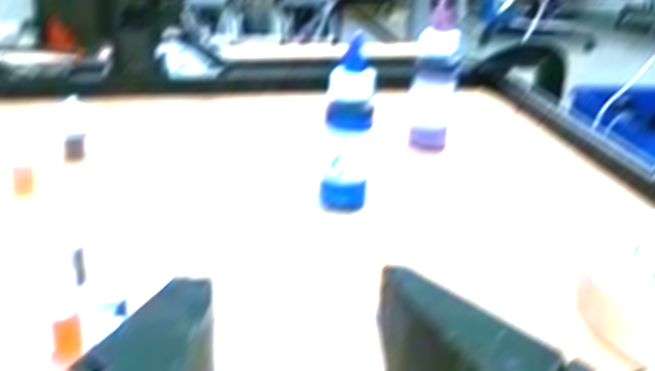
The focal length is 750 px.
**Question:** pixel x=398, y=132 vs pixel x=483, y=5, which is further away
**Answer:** Pixel x=483, y=5.

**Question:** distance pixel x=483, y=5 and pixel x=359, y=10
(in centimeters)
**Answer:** 87.6 centimeters.

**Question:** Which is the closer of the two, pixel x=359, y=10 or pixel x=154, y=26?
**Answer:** Pixel x=154, y=26.

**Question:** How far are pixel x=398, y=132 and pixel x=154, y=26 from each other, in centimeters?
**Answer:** 25.0 centimeters.

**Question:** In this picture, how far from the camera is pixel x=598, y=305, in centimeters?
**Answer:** 39.9 centimeters.

